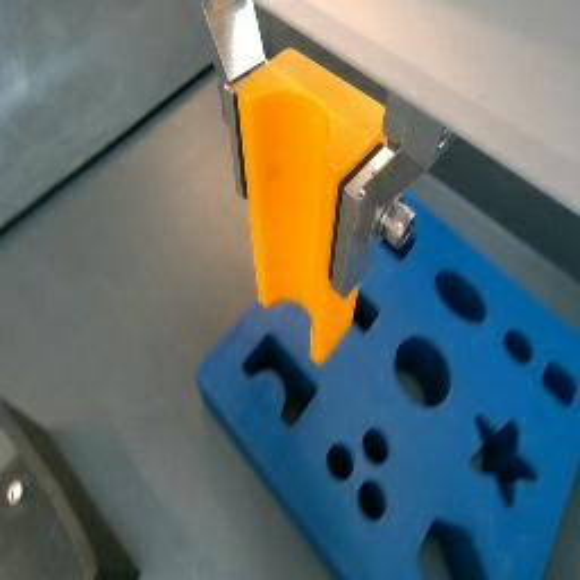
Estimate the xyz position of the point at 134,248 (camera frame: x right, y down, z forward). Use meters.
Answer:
(-0.151, -0.032, 0.359)

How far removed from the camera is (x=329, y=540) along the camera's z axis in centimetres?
21.7

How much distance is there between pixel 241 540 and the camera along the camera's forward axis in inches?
10.21

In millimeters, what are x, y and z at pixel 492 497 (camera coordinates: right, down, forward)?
(138, 103, 231)

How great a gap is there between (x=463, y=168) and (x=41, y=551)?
18.26 inches

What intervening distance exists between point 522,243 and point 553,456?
200 mm

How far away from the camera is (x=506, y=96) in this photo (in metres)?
0.064

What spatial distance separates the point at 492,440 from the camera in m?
0.260

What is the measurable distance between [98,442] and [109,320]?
0.276 ft

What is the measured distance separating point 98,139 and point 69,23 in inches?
3.76

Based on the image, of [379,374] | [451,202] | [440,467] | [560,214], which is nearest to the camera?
[440,467]

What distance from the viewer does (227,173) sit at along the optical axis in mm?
406

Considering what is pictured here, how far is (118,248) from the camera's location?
35.8cm

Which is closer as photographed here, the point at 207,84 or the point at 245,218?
the point at 245,218

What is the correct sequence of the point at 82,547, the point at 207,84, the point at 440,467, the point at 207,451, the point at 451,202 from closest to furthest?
1. the point at 82,547
2. the point at 440,467
3. the point at 207,451
4. the point at 451,202
5. the point at 207,84

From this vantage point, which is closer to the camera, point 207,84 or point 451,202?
point 451,202

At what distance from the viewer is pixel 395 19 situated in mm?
75

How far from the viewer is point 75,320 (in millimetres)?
324

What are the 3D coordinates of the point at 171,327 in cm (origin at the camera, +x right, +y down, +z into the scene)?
(-10.3, 2.6, 32.6)

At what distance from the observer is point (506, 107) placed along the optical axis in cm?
6.4

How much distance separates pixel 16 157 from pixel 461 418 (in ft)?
1.469

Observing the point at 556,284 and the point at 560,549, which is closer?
the point at 560,549

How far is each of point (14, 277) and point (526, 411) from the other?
0.452 metres
